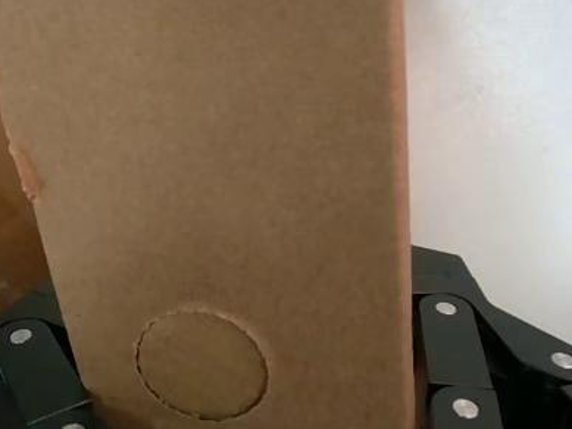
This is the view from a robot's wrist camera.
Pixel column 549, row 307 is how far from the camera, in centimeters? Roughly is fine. That's 39 cm.
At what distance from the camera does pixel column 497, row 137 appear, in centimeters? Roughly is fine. I'd say 34 cm.
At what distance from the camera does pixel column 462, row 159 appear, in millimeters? I'd estimate 347 mm.
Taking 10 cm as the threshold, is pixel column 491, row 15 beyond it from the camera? Yes
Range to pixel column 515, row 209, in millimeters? About 360 mm from the camera.
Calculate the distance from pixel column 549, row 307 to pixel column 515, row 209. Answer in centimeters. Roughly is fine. That's roughly 7 cm.
